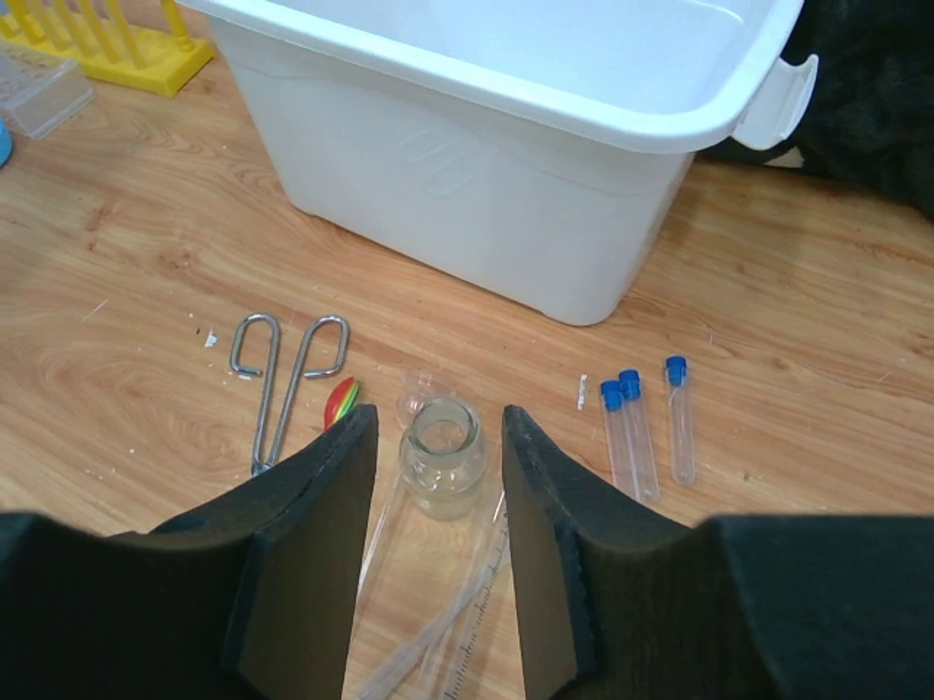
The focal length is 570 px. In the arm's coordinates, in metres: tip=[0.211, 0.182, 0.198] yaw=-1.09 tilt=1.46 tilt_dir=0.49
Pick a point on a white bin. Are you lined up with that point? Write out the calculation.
White bin: pixel (507, 142)
Spot straight below the gripper: (453, 578)
Gap right in the picture ≈ 0.028 m
Gap up in the picture ≈ 0.172 m
Picture right, in the arm's axes = (cos(yaw), sin(yaw)) = (cos(-1.09), sin(-1.09)) = (0.462, -0.887)
Picture up, in the arm's axes = (-sin(yaw), cos(yaw)) = (0.887, 0.462)
Move = gap right · picture right + gap up · picture up = 0.028 · (0.462, -0.887) + 0.172 · (0.887, 0.462) = (0.165, 0.055) m
Goal = tip + move = (0.211, 0.182) + (0.165, 0.055) = (0.376, 0.237) m
Length of the move = √(0.165² + 0.055²) = 0.174 m
Lined up (within 0.02 m)? 0.174 ≥ 0.02, so no
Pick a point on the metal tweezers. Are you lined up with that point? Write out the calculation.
Metal tweezers: pixel (238, 368)
Spot straight below the gripper: (453, 578)
Gap right in the picture ≈ -0.144 m
Gap up in the picture ≈ 0.130 m
Picture right, in the arm's axes = (cos(yaw), sin(yaw)) = (cos(-1.09), sin(-1.09)) = (0.462, -0.887)
Picture up, in the arm's axes = (-sin(yaw), cos(yaw)) = (0.887, 0.462)
Move = gap right · picture right + gap up · picture up = -0.144 · (0.462, -0.887) + 0.130 · (0.887, 0.462) = (0.049, 0.188) m
Goal = tip + move = (0.211, 0.182) + (0.049, 0.188) = (0.260, 0.370) m
Length of the move = √(0.049² + 0.188²) = 0.194 m
Lined up (within 0.02 m)? 0.194 ≥ 0.02, so no
